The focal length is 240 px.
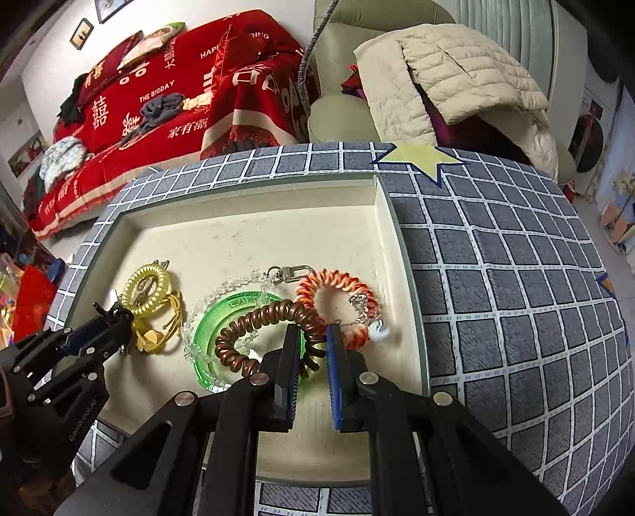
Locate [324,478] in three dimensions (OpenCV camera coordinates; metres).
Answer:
(0.008, 0.115, 0.099)

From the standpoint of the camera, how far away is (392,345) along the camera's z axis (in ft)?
0.46

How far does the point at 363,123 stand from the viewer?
17.89 inches

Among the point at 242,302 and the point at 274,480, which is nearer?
the point at 274,480

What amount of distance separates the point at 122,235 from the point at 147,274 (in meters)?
0.10

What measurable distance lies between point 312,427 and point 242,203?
0.19 m

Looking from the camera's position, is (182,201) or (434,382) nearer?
(434,382)

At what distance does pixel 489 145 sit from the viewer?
0.40 m

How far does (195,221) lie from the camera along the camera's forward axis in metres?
0.23

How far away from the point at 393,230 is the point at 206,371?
150 mm

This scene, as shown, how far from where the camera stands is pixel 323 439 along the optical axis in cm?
11.3

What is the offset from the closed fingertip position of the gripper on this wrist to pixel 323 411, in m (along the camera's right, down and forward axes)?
(0.006, 0.043, -0.006)

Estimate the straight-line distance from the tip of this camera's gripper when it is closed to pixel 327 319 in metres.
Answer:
0.03

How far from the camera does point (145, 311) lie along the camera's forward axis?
0.16m

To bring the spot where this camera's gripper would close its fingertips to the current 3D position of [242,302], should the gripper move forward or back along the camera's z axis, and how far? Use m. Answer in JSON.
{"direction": "forward", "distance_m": 0.028}

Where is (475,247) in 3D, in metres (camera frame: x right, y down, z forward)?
(0.142, -0.020, 0.175)

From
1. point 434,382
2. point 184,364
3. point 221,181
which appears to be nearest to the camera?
point 434,382

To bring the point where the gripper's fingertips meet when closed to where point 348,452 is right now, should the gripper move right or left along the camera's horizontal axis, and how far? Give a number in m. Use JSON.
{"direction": "right", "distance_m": 0.020}

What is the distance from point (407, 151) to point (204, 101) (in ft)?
3.85

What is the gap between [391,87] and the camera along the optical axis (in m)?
0.41

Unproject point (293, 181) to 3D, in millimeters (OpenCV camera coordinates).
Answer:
(-15, -77, 200)

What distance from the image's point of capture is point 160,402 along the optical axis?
0.425ft

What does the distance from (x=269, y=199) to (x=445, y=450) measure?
0.22 meters

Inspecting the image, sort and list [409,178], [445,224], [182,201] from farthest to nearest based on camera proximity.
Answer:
[409,178] > [182,201] > [445,224]

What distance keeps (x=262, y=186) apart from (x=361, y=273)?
11.4 centimetres

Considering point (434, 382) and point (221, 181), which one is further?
point (221, 181)

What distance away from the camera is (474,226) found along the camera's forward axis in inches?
7.37
